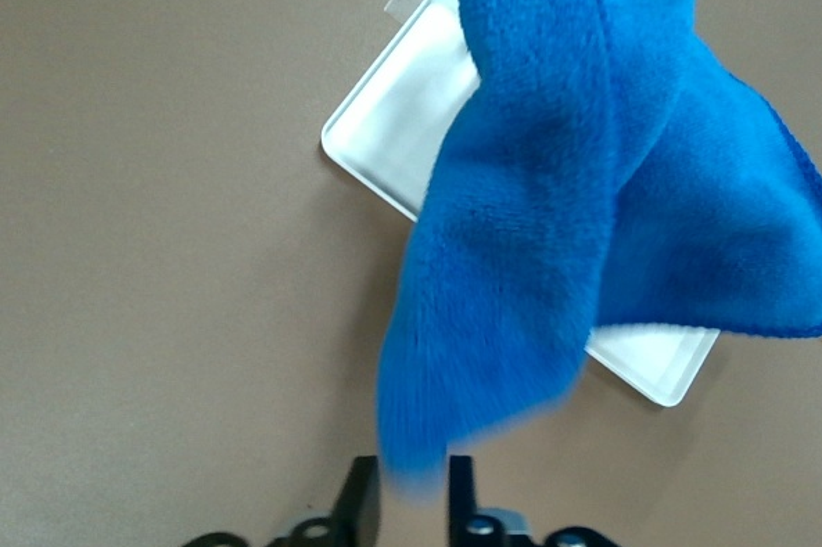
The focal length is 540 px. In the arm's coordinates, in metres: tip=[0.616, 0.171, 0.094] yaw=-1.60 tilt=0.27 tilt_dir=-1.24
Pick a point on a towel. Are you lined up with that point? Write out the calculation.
Towel: at (617, 184)
Spot straight below the gripper: (376, 413)
Gap right in the picture ≈ 0.052 m
Gap up in the picture ≈ 0.088 m
Picture right, in the arm's axes = (cos(yaw), sin(yaw)) = (cos(-1.60), sin(-1.60)) = (-0.029, -1.000)
Picture up, in the arm's axes = (-sin(yaw), cos(yaw)) = (1.000, -0.029)
Move = gap right × picture right + gap up × picture up = 0.052 × (-0.029, -1.000) + 0.088 × (1.000, -0.029) = (0.086, -0.055) m
New position = tip + move = (0.616, 0.171) + (0.086, -0.055) = (0.702, 0.116) m
Length of the move = √(0.086² + (-0.055)²) = 0.102 m
Lined up (within 0.02 m)? 0.102 ≥ 0.02, so no
